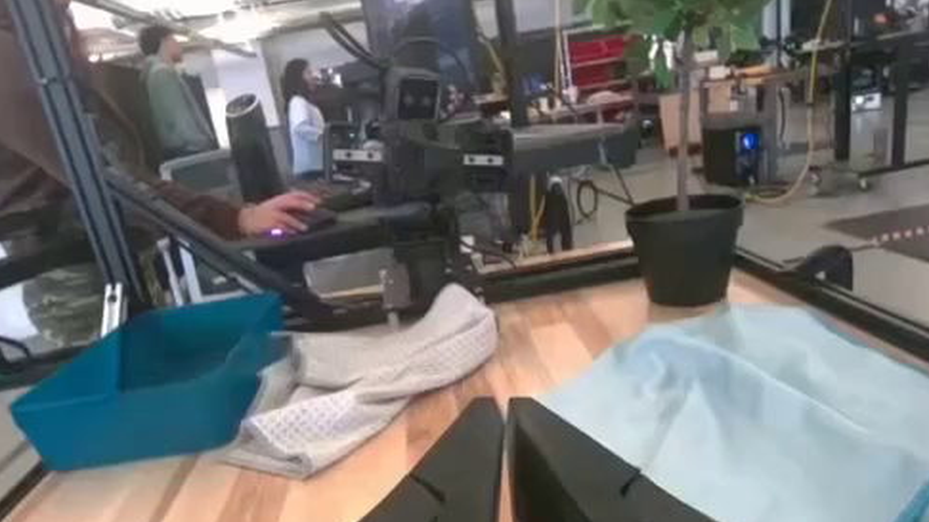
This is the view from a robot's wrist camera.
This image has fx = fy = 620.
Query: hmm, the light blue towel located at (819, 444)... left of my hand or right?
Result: Right.
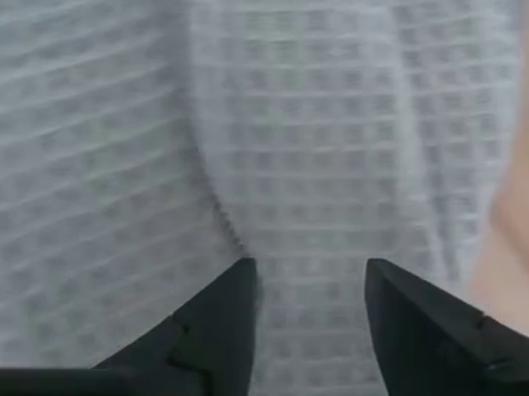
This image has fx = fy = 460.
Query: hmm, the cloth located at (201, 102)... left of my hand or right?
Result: Left.
